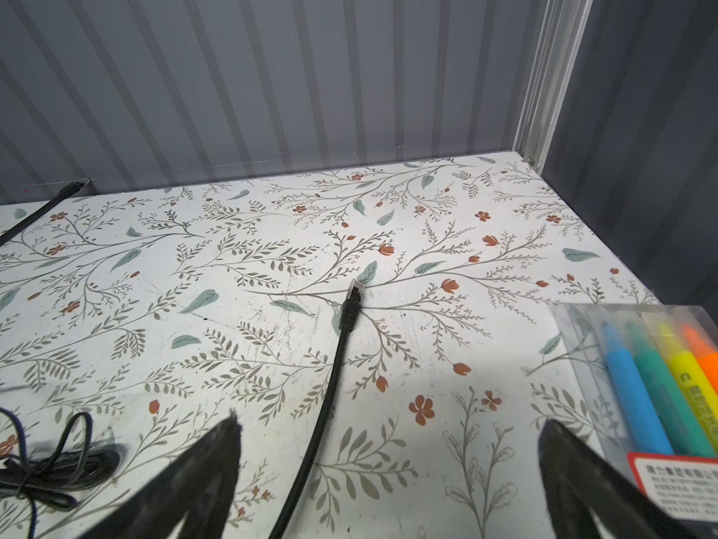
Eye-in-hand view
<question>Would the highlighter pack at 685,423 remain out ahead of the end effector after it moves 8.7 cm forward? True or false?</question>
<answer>False</answer>
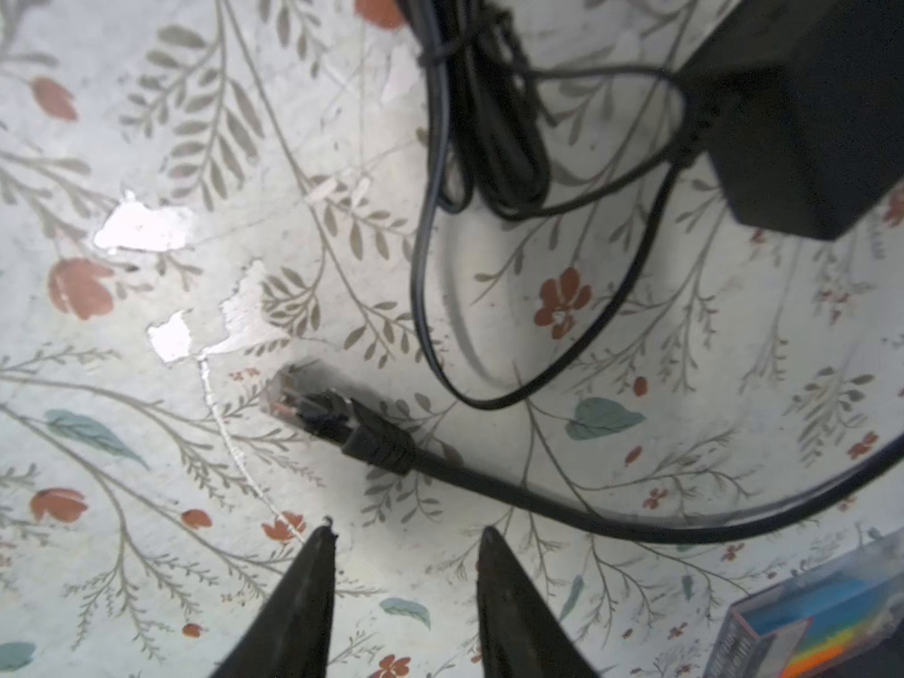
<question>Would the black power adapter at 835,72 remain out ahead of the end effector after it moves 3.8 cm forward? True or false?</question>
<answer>False</answer>
